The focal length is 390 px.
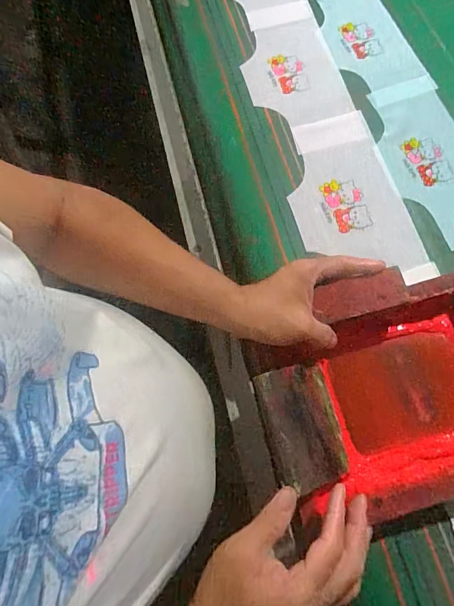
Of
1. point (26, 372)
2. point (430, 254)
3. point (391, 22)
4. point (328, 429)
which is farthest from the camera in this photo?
point (391, 22)

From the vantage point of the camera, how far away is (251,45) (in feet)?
2.061

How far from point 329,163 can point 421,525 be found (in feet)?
1.486

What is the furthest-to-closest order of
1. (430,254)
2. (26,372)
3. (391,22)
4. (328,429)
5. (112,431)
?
(391,22)
(430,254)
(328,429)
(112,431)
(26,372)

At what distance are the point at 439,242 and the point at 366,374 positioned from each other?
0.203m

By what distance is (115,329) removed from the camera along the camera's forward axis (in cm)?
36.6

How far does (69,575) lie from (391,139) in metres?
0.588

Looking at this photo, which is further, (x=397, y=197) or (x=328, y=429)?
(x=397, y=197)

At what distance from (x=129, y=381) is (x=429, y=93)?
59.5 centimetres

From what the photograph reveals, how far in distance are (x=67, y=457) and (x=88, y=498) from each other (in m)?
0.031

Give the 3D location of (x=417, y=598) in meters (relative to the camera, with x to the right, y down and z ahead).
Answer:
(0.195, 0.287, 0.424)

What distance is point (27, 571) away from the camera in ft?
0.848

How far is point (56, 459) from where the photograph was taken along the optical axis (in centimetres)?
28.7

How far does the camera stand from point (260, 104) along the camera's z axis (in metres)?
0.580

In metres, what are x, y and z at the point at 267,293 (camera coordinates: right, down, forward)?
(0.046, -0.015, 0.415)

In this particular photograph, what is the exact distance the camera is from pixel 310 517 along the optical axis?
41.4 centimetres

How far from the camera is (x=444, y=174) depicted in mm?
515

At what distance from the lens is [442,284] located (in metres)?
0.430

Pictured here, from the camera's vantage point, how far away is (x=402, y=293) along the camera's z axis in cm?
41.8

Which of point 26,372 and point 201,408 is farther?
point 201,408

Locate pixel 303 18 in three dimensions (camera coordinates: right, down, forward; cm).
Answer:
(13.8, -50.6, 61.6)

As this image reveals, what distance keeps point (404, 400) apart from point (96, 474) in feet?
1.093

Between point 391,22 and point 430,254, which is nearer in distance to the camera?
point 430,254
